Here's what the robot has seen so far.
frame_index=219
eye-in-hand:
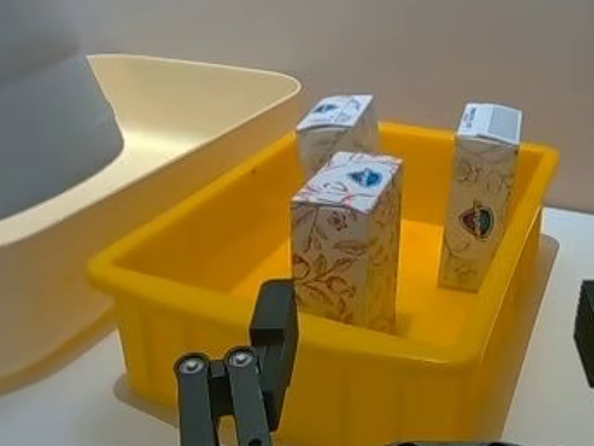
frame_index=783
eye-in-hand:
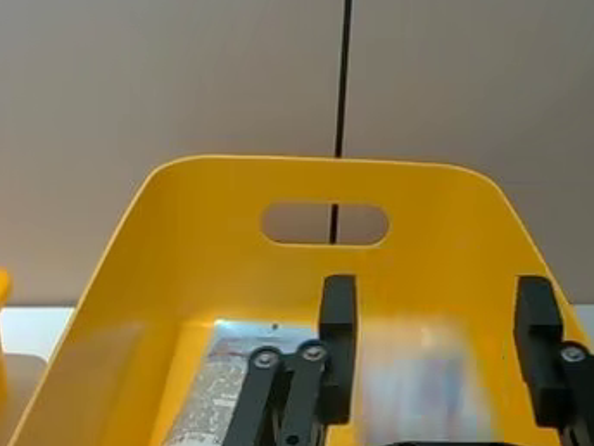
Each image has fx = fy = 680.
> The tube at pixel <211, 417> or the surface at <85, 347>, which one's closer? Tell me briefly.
The surface at <85, 347> sits closer.
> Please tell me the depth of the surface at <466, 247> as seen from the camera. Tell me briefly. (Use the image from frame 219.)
Somewhere near 38.9 cm.
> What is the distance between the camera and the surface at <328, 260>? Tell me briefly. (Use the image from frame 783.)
I'd say 43.9 cm.
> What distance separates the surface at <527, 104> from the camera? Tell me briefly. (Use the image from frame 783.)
It's about 40.6 cm away.
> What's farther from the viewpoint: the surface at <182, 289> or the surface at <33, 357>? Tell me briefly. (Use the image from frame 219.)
Looks like the surface at <33, 357>.
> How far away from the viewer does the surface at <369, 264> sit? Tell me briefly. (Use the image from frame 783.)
Estimated at 43.9 cm.
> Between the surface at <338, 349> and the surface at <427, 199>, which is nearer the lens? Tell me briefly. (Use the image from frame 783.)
Should be the surface at <338, 349>.
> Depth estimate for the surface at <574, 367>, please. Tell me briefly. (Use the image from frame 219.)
The depth is 34.7 cm.
